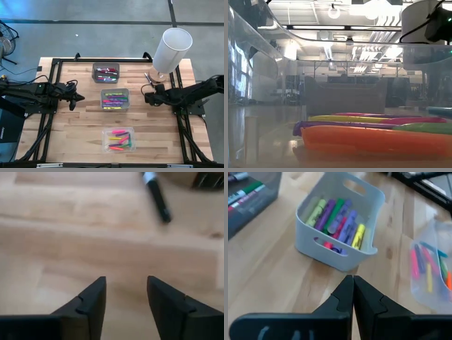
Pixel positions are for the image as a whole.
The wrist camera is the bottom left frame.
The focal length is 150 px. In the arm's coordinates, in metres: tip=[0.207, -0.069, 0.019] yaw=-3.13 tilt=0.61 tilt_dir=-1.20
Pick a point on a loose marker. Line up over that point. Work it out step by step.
Loose marker: pixel (158, 197)
Spot straight below the gripper: (133, 284)
Error right in the image ≈ 0.027 m
Error up in the image ≈ 0.086 m
Image right, in the arm's axes = (cos(yaw), sin(yaw)) = (cos(-3.13), sin(-3.13)) = (-1.000, -0.012)
Image up, in the arm's axes = (-sin(yaw), cos(yaw)) = (0.012, -1.000)
Move = error right × image right + error up × image up = 0.027 × (-1.000, -0.012) + 0.086 × (0.012, -1.000) = (-0.026, -0.086) m
New position = tip + move = (0.207, -0.069) + (-0.026, -0.086) = (0.181, -0.155) m
Distance to move = √((-0.026)² + (-0.086)²) = 0.090 m
Lined up already (within 0.02 m)? 0.090 ≥ 0.02, so no
